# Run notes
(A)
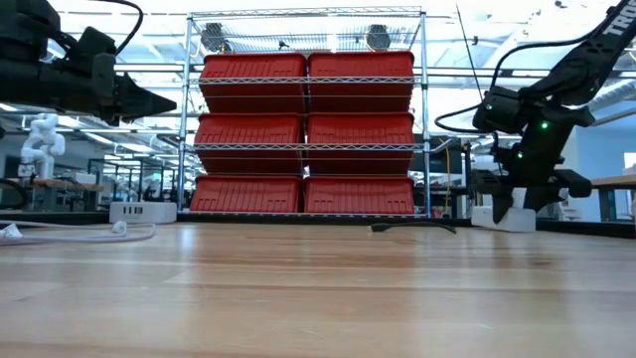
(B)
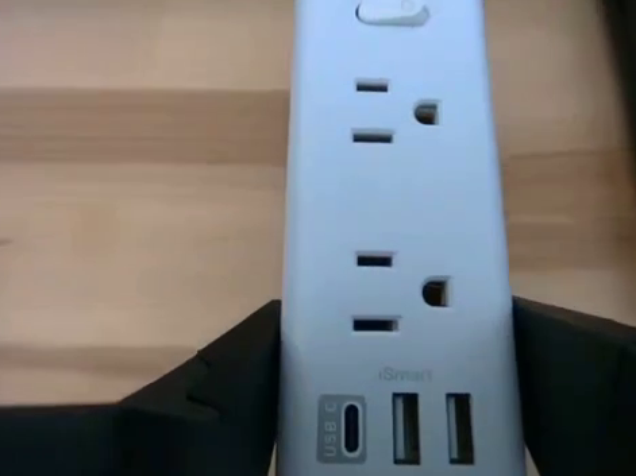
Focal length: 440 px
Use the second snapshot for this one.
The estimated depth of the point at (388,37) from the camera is 98 millimeters.
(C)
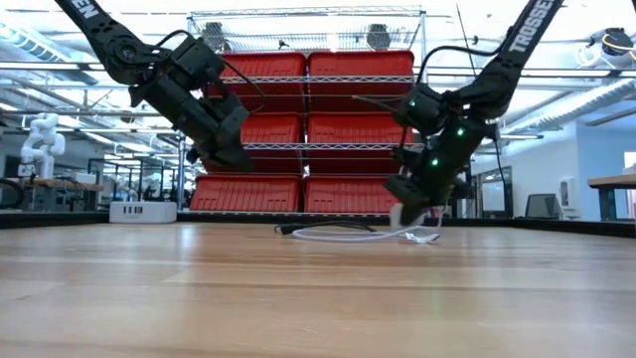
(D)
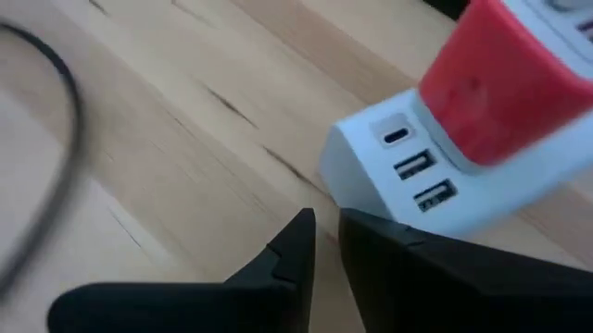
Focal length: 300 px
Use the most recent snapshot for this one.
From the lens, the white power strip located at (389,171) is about 85 millimeters away.
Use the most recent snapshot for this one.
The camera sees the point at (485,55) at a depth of 70 millimeters.
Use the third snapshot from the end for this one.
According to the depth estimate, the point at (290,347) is 82 millimeters from the camera.
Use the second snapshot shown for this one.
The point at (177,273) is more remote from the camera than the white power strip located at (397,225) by 49 millimeters.
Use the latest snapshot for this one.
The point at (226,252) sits 113 millimeters from the camera.
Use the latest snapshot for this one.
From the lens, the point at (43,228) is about 111 millimeters away.
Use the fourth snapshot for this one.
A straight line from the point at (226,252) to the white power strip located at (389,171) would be 67 millimeters long.
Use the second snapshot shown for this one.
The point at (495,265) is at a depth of 84 millimeters.
